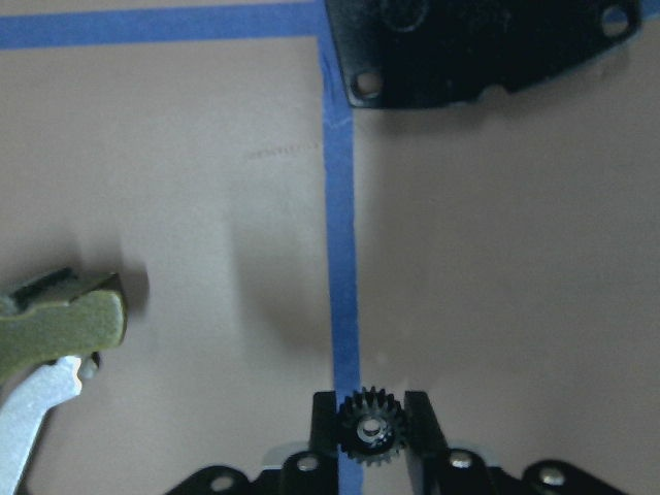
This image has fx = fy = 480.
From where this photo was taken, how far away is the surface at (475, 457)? 11.4 cm.
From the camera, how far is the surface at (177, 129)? 16.0 cm.
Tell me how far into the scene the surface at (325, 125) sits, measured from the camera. 15.8 cm.
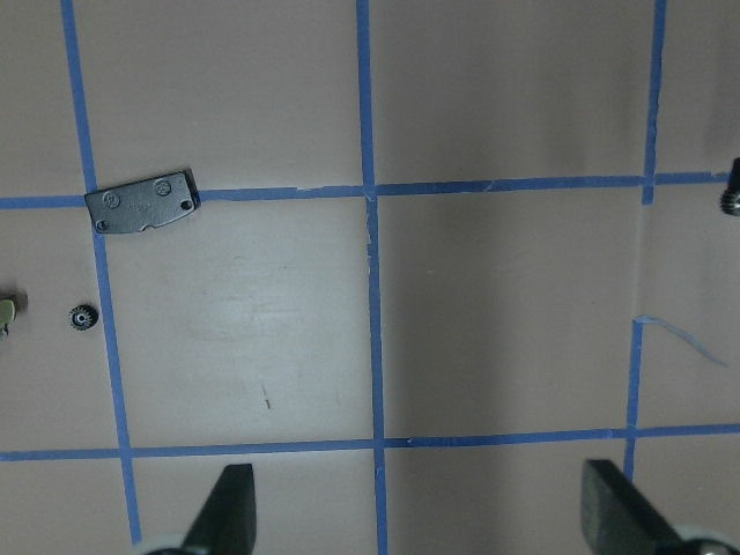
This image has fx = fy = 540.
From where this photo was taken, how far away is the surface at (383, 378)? 49.9 cm.
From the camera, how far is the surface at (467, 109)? 44.0 cm.
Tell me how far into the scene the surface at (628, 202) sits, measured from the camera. 46.4 cm.
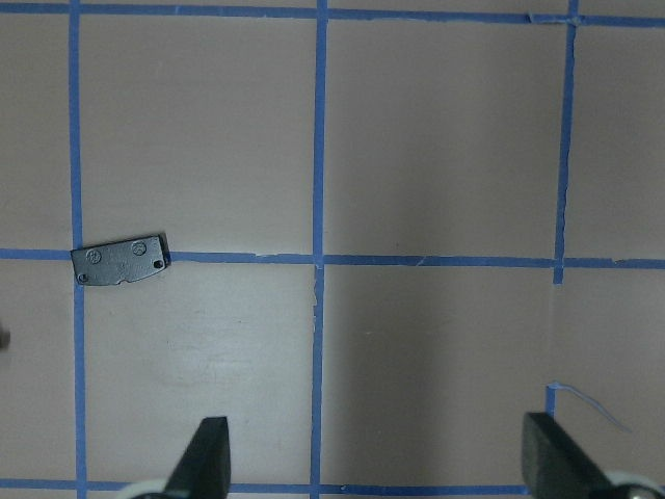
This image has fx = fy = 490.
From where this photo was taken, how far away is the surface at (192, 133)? 46.4 cm.
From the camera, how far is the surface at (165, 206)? 47.3 cm.
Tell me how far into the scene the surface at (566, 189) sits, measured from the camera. 48.0 cm.
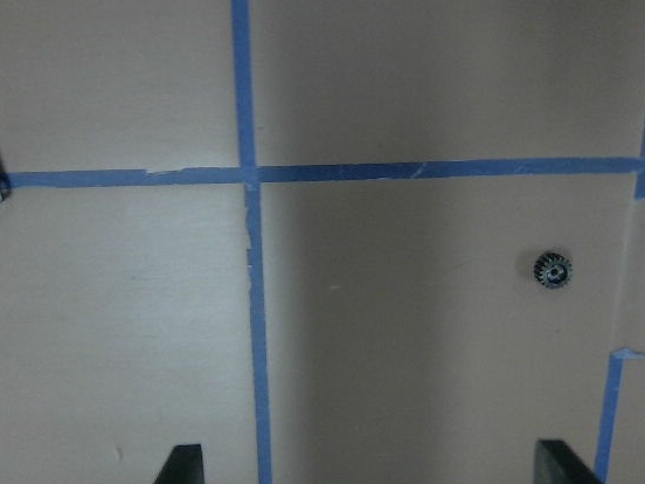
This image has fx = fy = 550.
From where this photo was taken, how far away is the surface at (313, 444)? 41.9 cm.
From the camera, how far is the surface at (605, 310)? 38.6 cm.
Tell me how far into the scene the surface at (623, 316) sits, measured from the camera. 38.8 cm.
